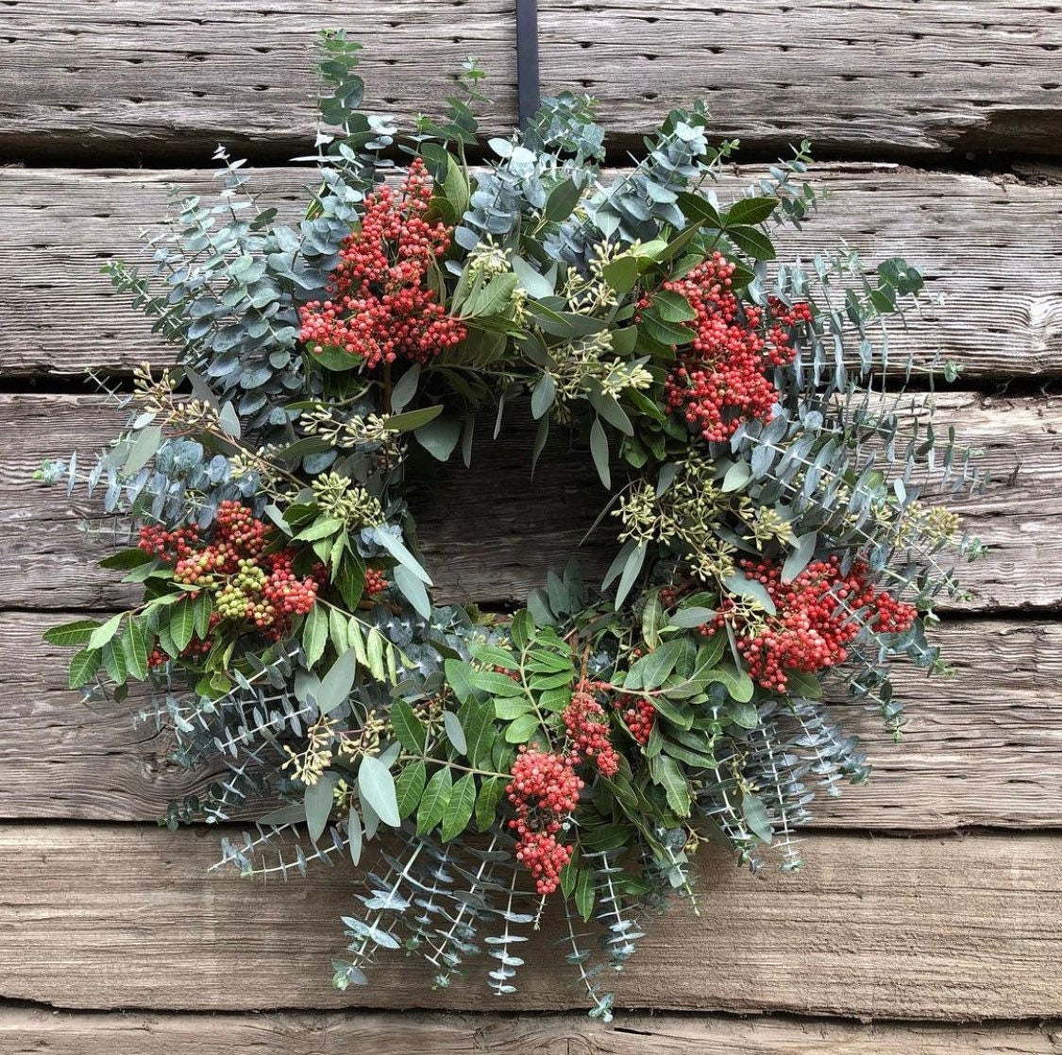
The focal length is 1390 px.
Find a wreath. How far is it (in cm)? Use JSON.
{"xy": [585, 664], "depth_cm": 88.7}
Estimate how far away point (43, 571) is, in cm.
99.5
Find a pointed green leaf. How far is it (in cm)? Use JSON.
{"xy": [459, 808], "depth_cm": 83.8}
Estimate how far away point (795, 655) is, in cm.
84.1
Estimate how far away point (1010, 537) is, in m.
1.002
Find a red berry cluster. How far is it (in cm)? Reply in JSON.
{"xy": [814, 619], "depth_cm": 86.2}
